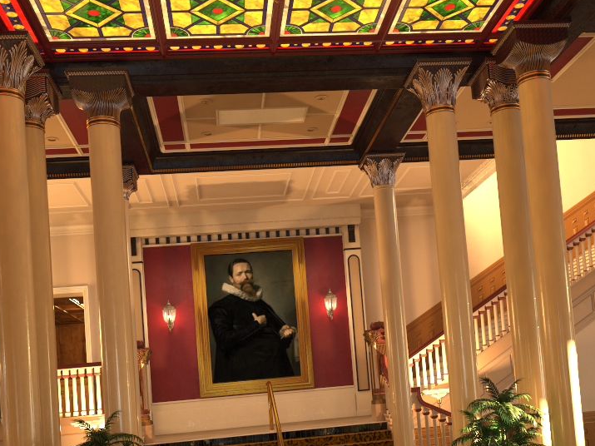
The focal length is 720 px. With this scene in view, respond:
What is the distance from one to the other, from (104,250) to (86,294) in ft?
27.9

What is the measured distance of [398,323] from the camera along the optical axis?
11455 mm

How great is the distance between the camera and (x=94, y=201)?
8.30m

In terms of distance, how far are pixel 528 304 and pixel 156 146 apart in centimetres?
629

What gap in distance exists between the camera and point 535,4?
837 cm

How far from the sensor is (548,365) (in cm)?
755

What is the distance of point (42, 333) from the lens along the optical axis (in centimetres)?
785

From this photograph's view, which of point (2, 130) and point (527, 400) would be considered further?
point (527, 400)

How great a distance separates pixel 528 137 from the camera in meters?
8.13

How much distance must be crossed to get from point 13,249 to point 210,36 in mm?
3202

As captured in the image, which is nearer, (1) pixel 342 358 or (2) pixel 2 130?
(2) pixel 2 130

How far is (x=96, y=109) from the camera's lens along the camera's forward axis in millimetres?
8491

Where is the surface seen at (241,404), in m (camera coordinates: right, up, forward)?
(-1.19, -4.00, 15.67)

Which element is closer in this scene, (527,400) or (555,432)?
(555,432)

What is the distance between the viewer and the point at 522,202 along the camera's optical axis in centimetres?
872

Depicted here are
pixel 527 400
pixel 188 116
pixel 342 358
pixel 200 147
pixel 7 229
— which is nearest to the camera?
pixel 7 229

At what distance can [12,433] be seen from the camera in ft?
22.3

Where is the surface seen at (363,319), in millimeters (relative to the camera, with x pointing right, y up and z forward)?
(1520, -2171, 16286)

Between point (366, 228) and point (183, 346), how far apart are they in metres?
5.02

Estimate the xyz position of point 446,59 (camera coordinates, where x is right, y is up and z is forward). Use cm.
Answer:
(172, 188, 887)

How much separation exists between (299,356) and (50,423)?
29.1 ft

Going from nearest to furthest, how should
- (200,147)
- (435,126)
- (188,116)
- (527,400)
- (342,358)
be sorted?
(527,400) < (435,126) < (188,116) < (200,147) < (342,358)

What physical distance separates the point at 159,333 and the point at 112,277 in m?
8.11
